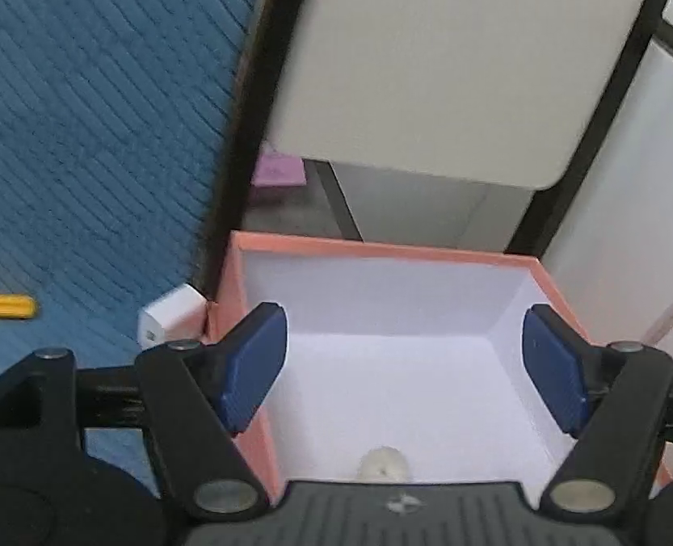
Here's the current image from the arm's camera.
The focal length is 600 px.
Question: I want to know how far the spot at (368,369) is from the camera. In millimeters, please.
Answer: 575 millimeters

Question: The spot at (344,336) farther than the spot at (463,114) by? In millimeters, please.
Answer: 101 millimeters

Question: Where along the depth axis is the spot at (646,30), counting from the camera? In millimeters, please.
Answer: 458 millimeters

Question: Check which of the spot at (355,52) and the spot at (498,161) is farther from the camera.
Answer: The spot at (498,161)

